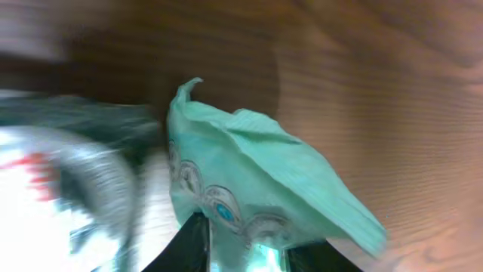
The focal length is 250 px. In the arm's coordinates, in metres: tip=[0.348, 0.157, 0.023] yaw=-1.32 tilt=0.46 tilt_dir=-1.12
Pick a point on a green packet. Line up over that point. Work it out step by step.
Green packet: pixel (249, 174)
Spot straight below the gripper: (210, 184)
Error right in the picture ≈ -0.002 m
Error up in the picture ≈ 0.028 m
Picture right, in the arm's axes = (cos(yaw), sin(yaw)) = (cos(-1.32), sin(-1.32)) = (0.248, -0.969)
Picture up, in the arm's axes = (-sin(yaw), cos(yaw)) = (0.969, 0.248)
Move = error right × picture right + error up × picture up = -0.002 × (0.248, -0.969) + 0.028 × (0.969, 0.248) = (0.027, 0.009) m
Goal = tip + move = (0.348, 0.157) + (0.027, 0.009) = (0.375, 0.166) m
Length of the move = √(0.027² + 0.009²) = 0.028 m
Already lined up (within 0.02 m)? 0.028 ≥ 0.02, so no
